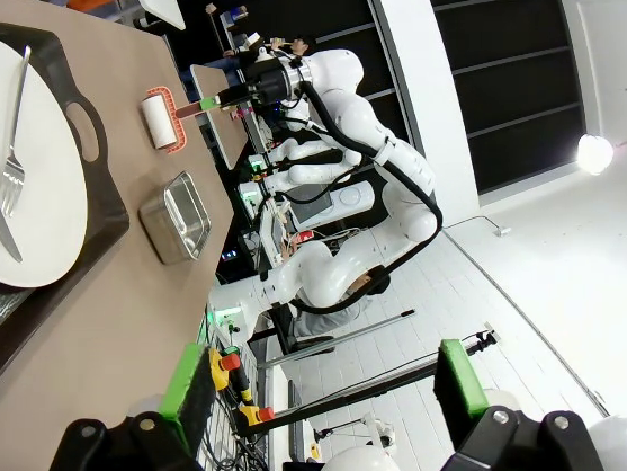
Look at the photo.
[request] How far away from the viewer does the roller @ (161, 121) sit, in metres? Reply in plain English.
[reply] Seen from the camera, the roller @ (161, 121) lies at a depth of 0.731 metres.
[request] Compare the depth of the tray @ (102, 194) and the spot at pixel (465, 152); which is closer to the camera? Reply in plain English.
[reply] For the tray @ (102, 194) versus the spot at pixel (465, 152), closer to the camera is the tray @ (102, 194).
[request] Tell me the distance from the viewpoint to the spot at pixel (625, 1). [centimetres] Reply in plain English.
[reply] The spot at pixel (625, 1) has a depth from the camera of 326.2 centimetres.
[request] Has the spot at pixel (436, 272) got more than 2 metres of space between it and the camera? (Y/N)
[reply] Y
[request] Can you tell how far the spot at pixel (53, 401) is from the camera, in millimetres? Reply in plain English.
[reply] Looking through the camera, the spot at pixel (53, 401) is about 287 millimetres away.
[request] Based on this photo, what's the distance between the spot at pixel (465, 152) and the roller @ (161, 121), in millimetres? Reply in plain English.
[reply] From the spot at pixel (465, 152) to the roller @ (161, 121) it is 4974 millimetres.
